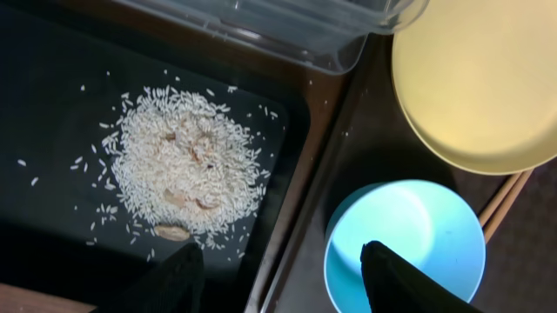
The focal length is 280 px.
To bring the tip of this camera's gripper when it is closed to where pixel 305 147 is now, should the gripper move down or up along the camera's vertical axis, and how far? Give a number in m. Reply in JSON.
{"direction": "up", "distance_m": 0.042}

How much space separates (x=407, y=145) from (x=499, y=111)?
0.284 ft

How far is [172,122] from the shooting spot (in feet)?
0.713

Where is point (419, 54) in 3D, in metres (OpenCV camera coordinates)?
(0.114, -0.084, 0.229)

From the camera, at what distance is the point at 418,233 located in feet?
0.803

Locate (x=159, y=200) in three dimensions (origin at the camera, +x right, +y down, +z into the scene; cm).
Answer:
(-9.6, 3.4, 22.4)

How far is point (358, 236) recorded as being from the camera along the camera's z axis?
0.797ft

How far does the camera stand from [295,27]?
0.212 metres

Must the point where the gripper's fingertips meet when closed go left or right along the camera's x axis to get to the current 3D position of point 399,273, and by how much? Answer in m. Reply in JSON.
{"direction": "right", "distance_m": 0.030}

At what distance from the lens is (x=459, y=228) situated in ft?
0.713

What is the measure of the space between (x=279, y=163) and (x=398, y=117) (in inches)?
4.15

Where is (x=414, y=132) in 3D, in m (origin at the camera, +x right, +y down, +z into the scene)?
(0.113, -0.021, 0.237)

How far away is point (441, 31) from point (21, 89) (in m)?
0.329

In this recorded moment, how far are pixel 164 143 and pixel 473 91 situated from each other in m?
0.257

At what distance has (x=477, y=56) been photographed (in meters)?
0.234

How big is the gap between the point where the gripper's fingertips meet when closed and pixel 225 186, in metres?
0.135

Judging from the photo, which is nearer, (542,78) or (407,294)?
(407,294)

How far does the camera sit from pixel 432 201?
22.4 cm

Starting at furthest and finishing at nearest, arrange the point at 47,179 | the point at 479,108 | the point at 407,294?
the point at 479,108 → the point at 47,179 → the point at 407,294

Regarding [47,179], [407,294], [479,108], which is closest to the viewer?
[407,294]

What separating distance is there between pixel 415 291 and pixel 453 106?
22.3cm

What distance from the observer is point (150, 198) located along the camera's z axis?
22.4 cm

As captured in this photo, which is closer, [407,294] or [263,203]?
[407,294]

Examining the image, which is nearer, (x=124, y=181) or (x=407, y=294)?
(x=407, y=294)

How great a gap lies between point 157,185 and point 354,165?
6.27 inches

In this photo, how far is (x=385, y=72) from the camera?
22.9cm

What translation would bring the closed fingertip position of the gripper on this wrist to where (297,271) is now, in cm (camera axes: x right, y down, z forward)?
(1.5, 6.5, 14.8)
